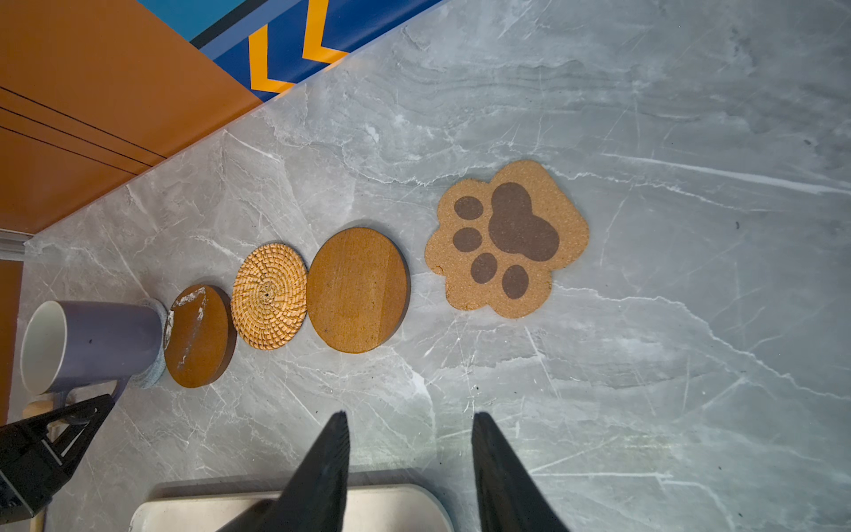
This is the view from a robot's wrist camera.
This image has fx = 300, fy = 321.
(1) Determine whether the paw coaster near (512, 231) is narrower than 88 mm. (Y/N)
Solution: N
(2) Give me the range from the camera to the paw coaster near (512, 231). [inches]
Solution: 9 in
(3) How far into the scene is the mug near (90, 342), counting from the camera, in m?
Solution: 0.31 m
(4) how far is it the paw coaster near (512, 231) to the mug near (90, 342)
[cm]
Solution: 43 cm
